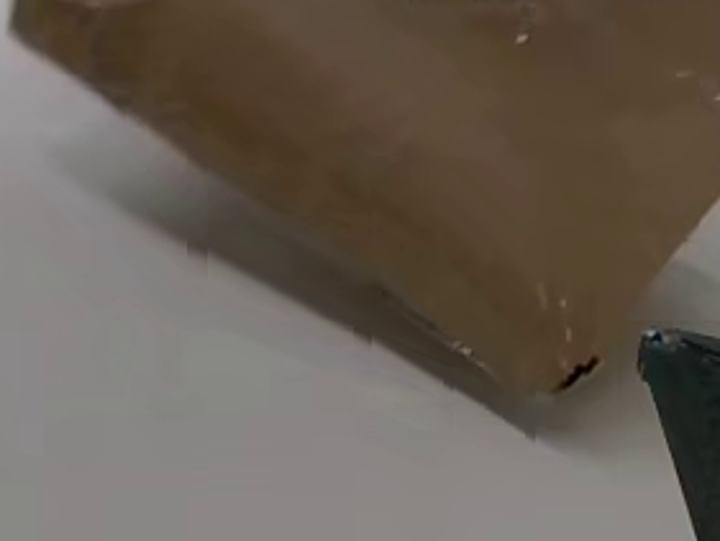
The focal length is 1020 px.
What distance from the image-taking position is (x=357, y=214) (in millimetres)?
286

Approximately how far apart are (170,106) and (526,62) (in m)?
0.099

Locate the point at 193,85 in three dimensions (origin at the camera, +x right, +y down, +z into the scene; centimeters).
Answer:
(-4.8, -5.3, 28.8)

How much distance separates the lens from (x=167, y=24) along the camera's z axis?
0.285 metres

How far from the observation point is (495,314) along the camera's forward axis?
0.275m

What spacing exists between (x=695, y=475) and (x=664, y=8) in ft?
0.639

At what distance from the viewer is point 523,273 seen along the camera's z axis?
0.893 ft

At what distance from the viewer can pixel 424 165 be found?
0.279 m

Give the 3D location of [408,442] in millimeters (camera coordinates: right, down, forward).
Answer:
(13, 46, 278)

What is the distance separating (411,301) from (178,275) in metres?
0.074

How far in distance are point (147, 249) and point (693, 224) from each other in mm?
158

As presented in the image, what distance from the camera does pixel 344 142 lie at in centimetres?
28.2

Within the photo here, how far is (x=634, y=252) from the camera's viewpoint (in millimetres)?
270

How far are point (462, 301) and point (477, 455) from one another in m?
0.042

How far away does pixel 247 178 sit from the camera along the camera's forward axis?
0.959ft

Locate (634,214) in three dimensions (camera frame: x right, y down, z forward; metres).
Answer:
(0.069, -0.014, 0.270)

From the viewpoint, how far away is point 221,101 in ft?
0.941
